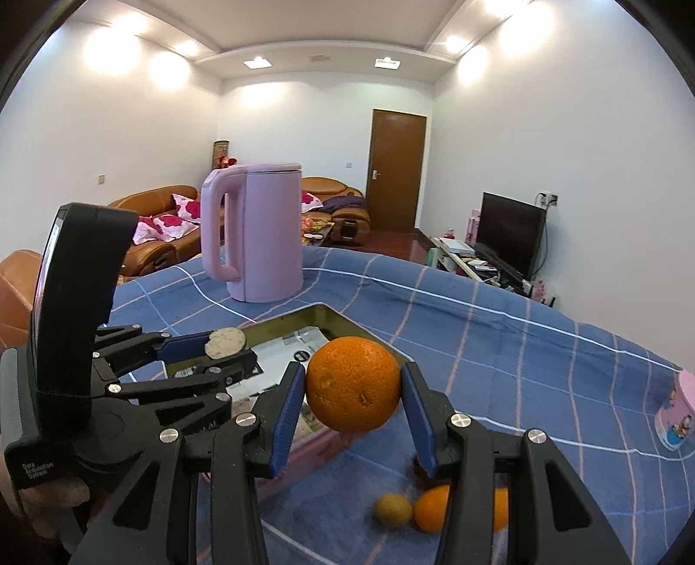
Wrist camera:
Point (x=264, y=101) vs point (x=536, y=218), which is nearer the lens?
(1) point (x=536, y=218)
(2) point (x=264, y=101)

(1) point (x=536, y=218)

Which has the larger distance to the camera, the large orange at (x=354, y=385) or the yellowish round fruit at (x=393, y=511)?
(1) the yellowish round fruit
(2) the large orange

(1) the yellowish round fruit

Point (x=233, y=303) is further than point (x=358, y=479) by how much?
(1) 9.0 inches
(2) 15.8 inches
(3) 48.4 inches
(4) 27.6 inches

(1) 9.0 inches

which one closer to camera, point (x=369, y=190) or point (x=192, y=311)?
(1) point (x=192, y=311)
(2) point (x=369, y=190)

(1) point (x=192, y=311)

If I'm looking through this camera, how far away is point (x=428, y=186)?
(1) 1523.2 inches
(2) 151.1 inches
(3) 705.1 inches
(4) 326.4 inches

(2) 151.1 inches

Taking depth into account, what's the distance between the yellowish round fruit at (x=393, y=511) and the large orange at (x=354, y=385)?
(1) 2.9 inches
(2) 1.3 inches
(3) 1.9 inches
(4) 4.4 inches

(4) 4.4 inches

